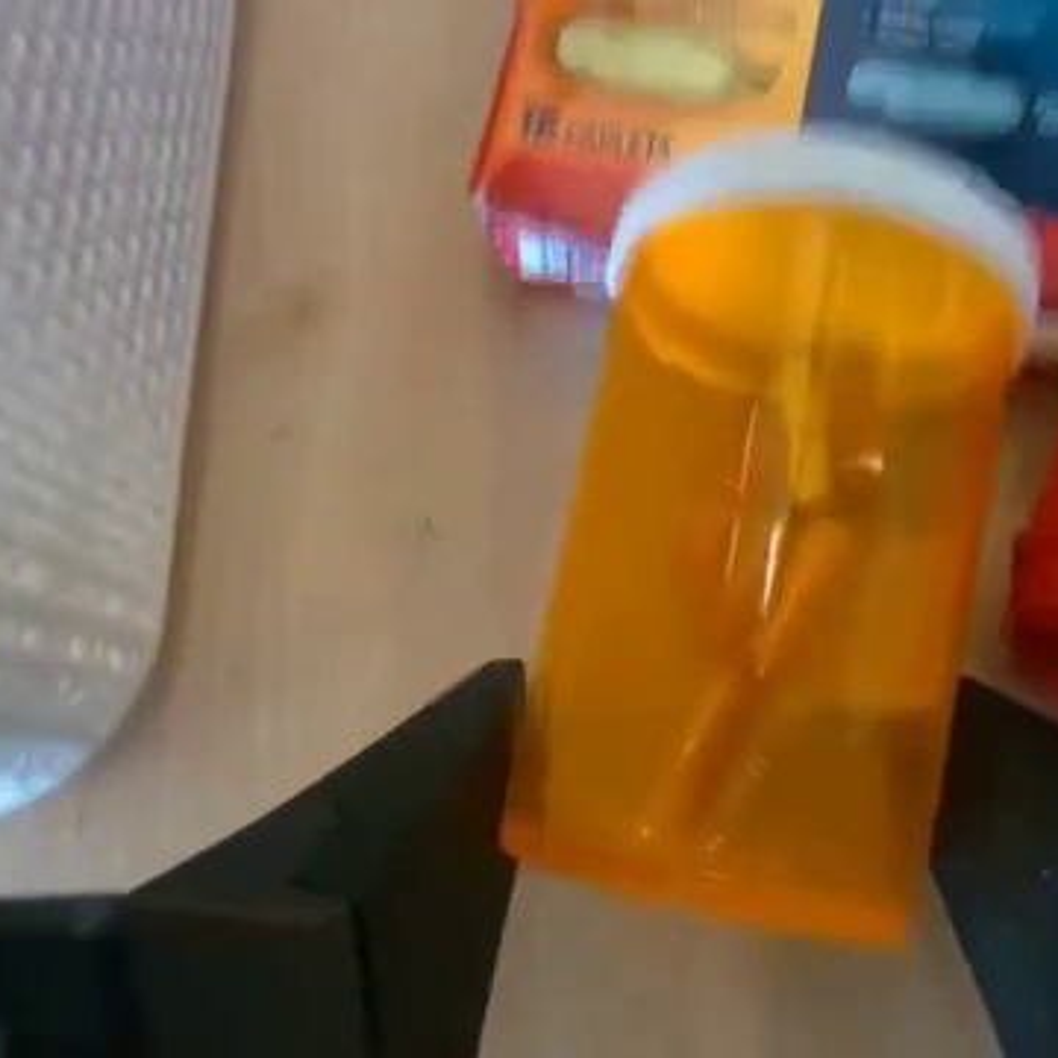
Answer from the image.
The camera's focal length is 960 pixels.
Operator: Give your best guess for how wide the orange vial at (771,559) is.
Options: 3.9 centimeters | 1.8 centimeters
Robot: 3.9 centimeters
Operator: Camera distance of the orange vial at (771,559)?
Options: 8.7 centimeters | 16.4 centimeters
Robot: 8.7 centimeters
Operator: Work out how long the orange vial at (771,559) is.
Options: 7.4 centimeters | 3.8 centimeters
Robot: 7.4 centimeters
